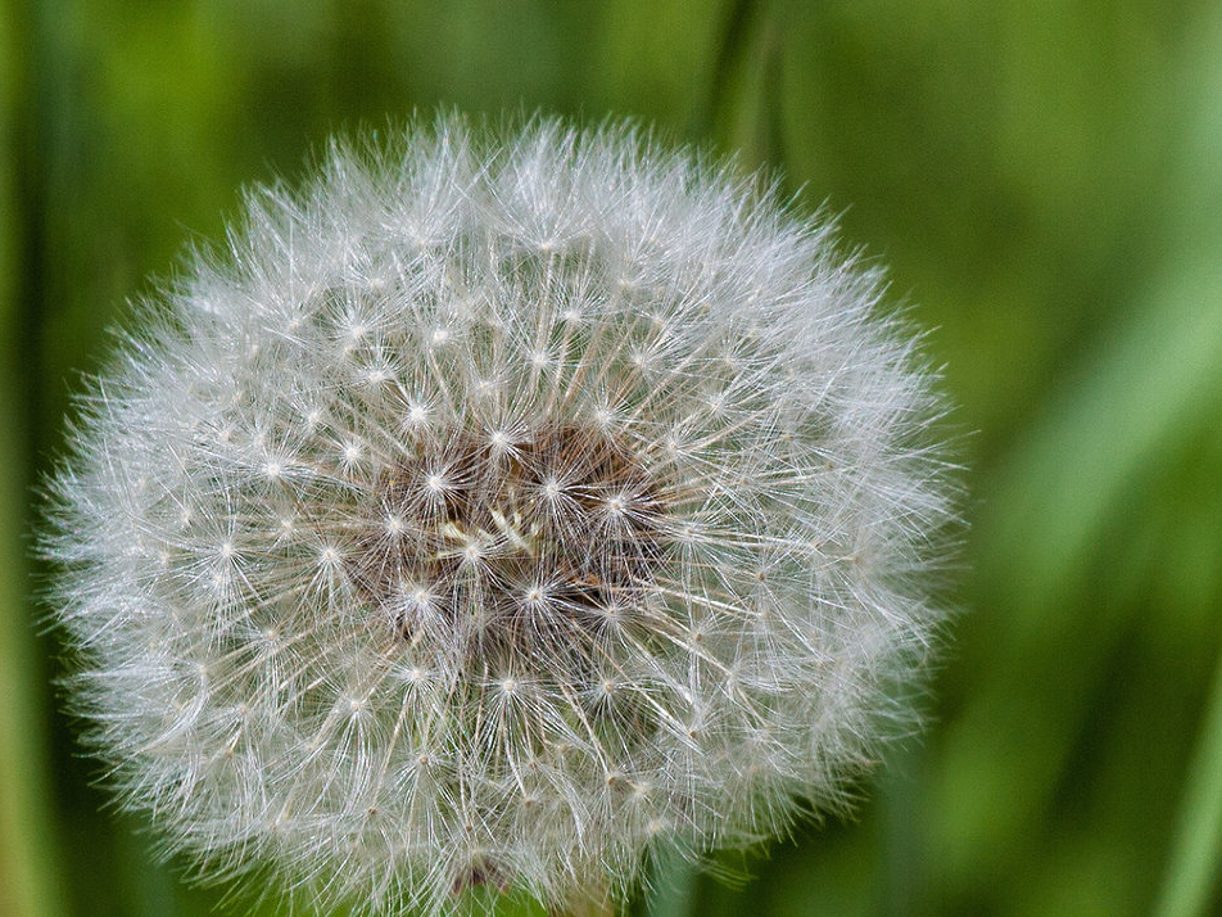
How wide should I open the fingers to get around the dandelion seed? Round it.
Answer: 2 in
